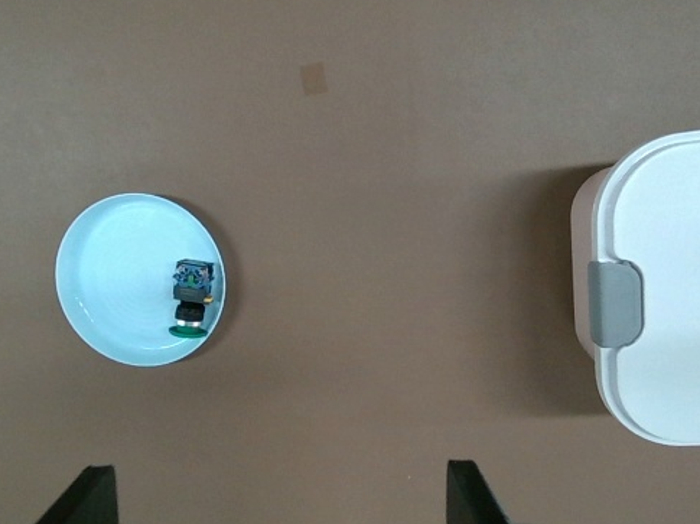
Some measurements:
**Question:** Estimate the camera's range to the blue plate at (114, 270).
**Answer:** Its depth is about 587 mm.

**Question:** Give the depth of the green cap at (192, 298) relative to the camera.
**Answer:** Depth: 564 mm.

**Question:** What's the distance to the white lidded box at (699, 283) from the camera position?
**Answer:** Maybe 420 mm.

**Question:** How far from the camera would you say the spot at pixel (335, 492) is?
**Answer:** It's roughly 619 mm from the lens.

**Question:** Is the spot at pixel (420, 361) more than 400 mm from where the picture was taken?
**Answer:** Yes.

